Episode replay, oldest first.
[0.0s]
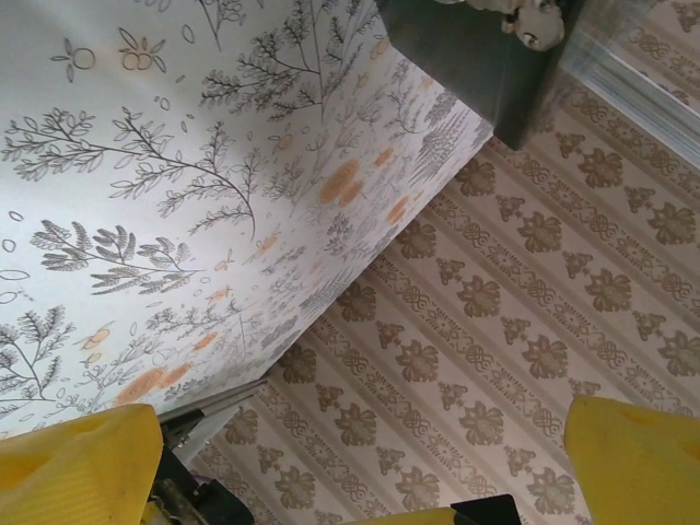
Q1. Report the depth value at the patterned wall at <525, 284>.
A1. roughly 66.9 cm

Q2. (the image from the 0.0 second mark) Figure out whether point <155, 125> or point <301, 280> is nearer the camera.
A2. point <155, 125>

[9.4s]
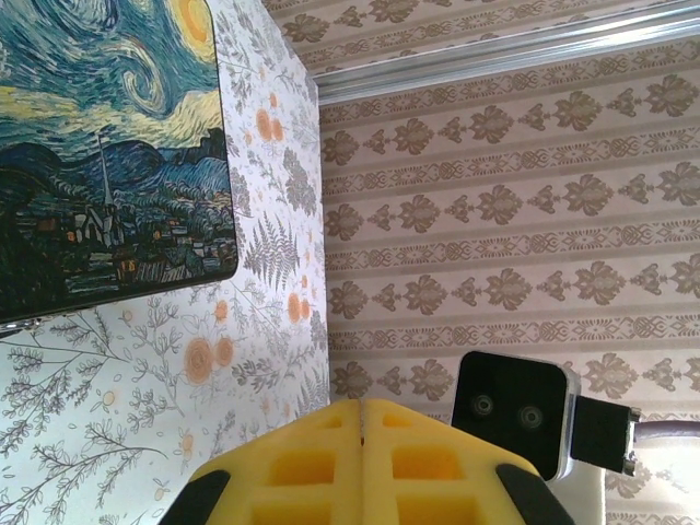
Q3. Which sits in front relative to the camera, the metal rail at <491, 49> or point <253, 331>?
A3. point <253, 331>

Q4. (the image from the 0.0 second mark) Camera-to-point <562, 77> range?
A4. roughly 13.4 cm

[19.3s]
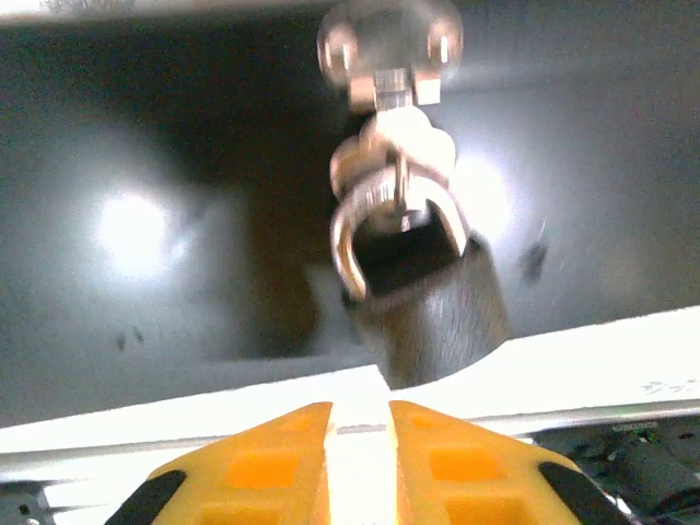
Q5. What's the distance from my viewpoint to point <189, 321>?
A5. roughly 28.9 cm

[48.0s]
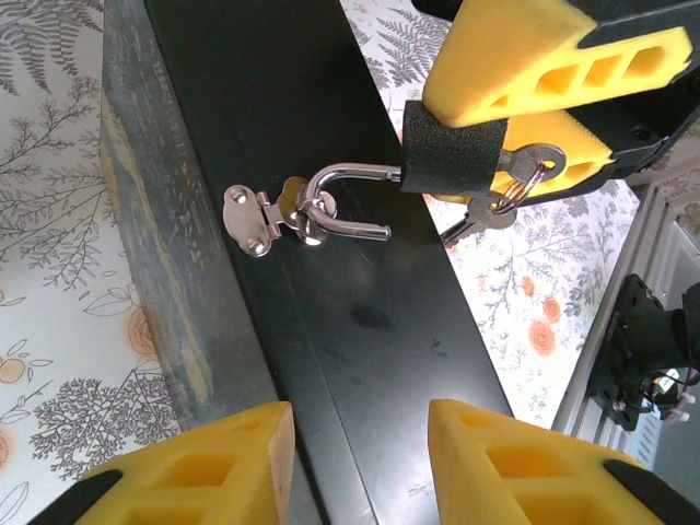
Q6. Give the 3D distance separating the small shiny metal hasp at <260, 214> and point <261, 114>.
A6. roughly 3.6 cm

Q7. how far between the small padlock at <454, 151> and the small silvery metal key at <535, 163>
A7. roughly 3.0 cm

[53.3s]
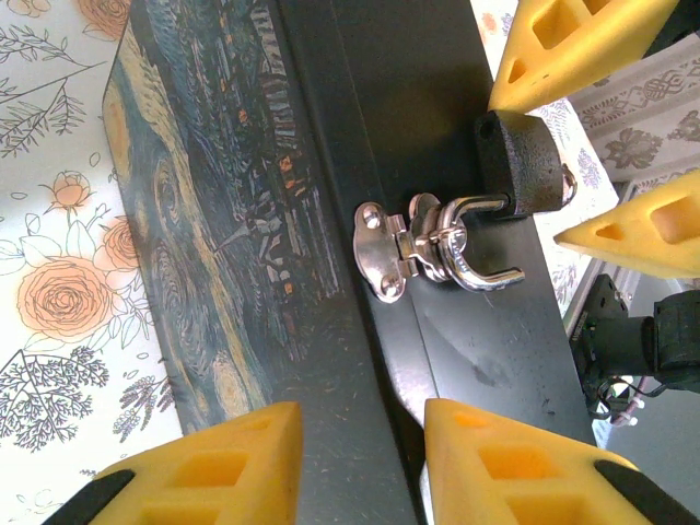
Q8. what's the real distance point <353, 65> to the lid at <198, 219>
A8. roughly 8.0 cm

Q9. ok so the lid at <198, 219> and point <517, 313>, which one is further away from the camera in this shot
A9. the lid at <198, 219>

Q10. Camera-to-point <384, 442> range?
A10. roughly 9.3 cm

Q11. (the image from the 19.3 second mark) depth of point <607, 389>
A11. roughly 37.7 cm

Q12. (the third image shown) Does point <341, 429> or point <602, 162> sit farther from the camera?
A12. point <341, 429>

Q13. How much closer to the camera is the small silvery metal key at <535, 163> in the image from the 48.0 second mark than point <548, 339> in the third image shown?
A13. 21.4 cm

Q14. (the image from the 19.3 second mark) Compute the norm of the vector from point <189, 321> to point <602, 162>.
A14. roughly 30.1 cm

